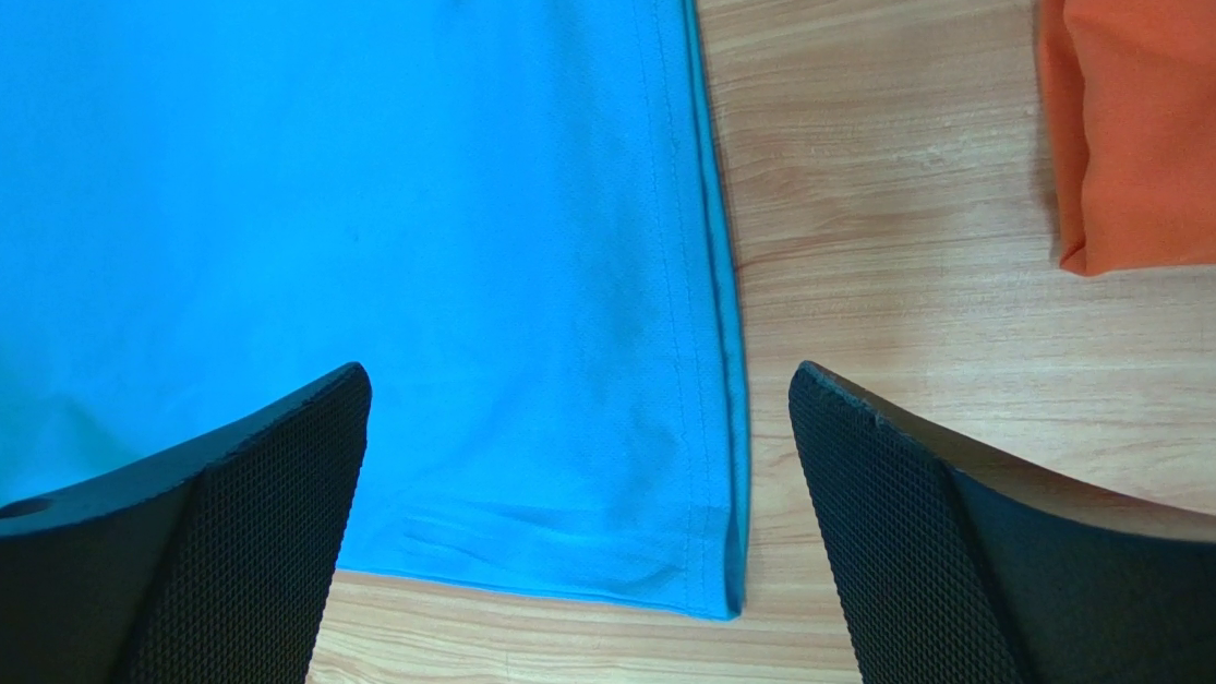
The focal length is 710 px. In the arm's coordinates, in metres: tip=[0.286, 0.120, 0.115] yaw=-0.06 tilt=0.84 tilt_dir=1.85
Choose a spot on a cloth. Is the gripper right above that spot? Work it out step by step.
Cloth: pixel (306, 134)
Where the gripper would land: (690, 309)
Offset right in the image ~ -0.163 m
Offset up in the image ~ 0.067 m
Image right, in the arm's axes = (cos(yaw), sin(yaw)) = (cos(-0.06), sin(-0.06)) = (0.998, -0.060)
Image up, in the arm's axes = (-sin(yaw), cos(yaw)) = (0.060, 0.998)
Move = offset right * image right + offset up * image up = -0.163 * (0.998, -0.060) + 0.067 * (0.060, 0.998) = (-0.159, 0.077) m
New position = tip + move = (0.286, 0.120) + (-0.159, 0.077) = (0.127, 0.197) m
Length of the move = sqrt((-0.159)**2 + 0.077**2) = 0.177 m
Lined up (within 0.02 m)? 0.177 >= 0.02, so no
